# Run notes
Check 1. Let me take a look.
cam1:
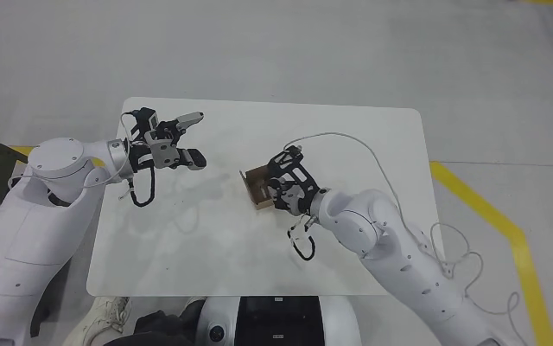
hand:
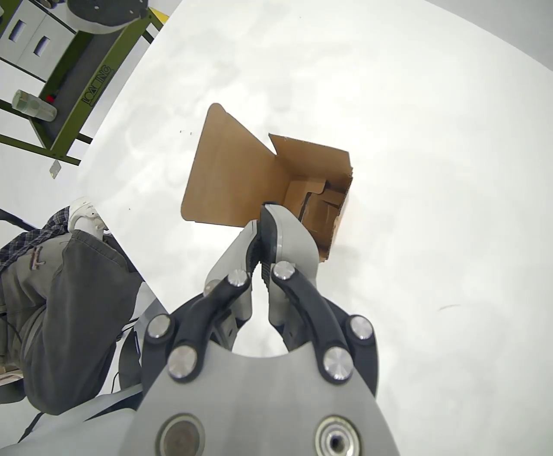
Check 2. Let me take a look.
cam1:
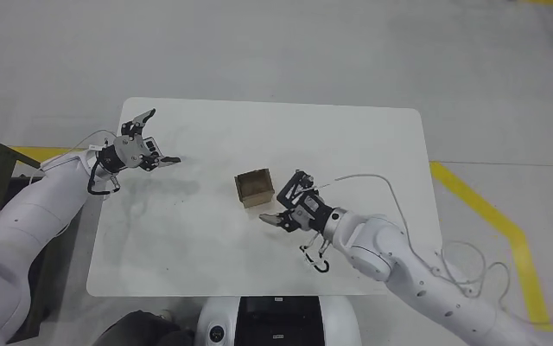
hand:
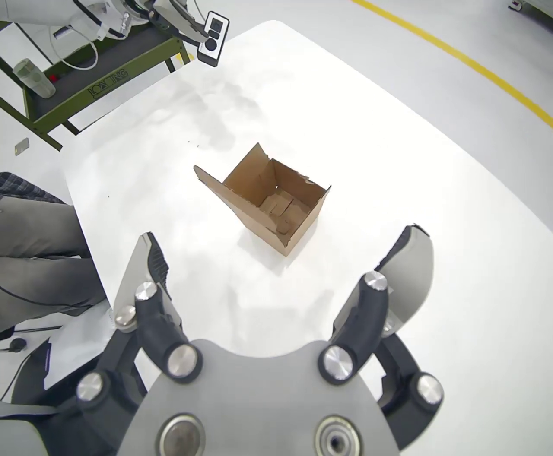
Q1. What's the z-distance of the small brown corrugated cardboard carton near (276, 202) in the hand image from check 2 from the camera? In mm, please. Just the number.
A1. 320

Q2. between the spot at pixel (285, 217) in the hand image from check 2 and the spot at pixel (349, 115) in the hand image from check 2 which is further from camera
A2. spot at pixel (349, 115) in the hand image from check 2

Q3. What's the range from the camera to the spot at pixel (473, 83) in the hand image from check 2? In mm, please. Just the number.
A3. 1162

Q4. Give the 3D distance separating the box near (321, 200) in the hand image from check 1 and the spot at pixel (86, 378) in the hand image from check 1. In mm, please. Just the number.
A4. 550

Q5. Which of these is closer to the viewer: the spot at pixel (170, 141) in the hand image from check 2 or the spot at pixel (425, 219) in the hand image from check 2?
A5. spot at pixel (425, 219) in the hand image from check 2

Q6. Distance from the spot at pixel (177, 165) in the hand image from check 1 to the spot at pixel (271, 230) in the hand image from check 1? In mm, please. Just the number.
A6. 314

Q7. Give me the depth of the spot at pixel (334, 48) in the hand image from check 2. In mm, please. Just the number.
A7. 1397

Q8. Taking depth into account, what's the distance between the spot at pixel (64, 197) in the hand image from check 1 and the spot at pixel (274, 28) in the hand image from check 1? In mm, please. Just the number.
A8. 1741

